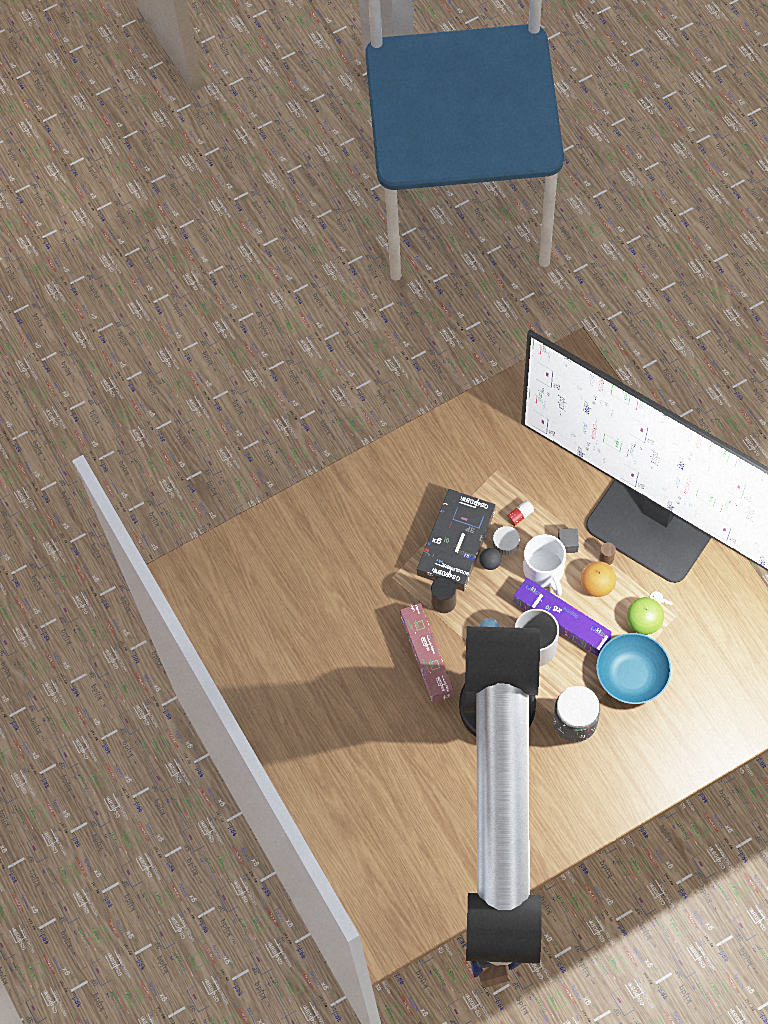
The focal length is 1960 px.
The picture puts the spot at pixel (661, 596) at a depth of 3.77 metres.
Relative to the camera, the battery near (520, 513) sits at a depth of 3.82 metres.
The cylinder near (443, 594) is at a depth of 3.70 metres.
distance from the box near (426, 653) to the spot at pixel (253, 255) is roughly 1.68 metres
The z-distance from the camera to the cap near (506, 540) is 3.80 metres.
